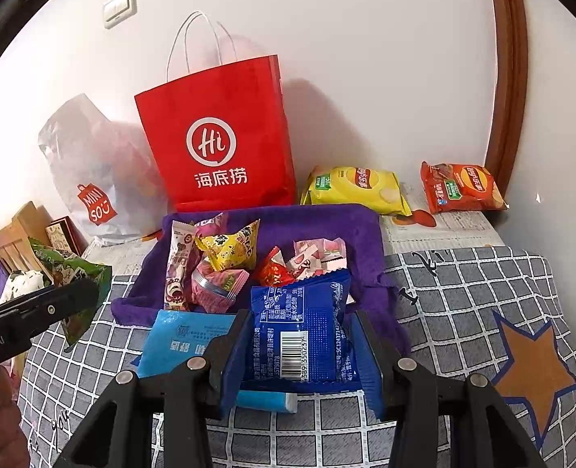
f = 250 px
[request] I'd like the distance from the camera to the yellow chip bag at (x=354, y=187).
A: 0.89 m
B: 4.04 m
C: 1.90 m
D: 0.42 m
[reply] D
[request] What distance separates the dark blue snack packet at (x=303, y=330) from the camera?
A: 0.10 m
B: 0.06 m
[reply] A
[request] Checking: how far is the light blue packet at (x=183, y=342) from the yellow chip bag at (x=354, y=187)?
A: 1.84 m
B: 1.06 m
C: 0.61 m
D: 0.35 m
[reply] D
[request] How far from the camera would you say the orange chip bag at (x=460, y=187) is?
A: 0.27 m
B: 0.40 m
[reply] B
[request] Need the closer of the purple towel at (x=317, y=224) and the light blue packet at (x=183, y=342) to the camera.
A: the purple towel
B: the light blue packet
[reply] B
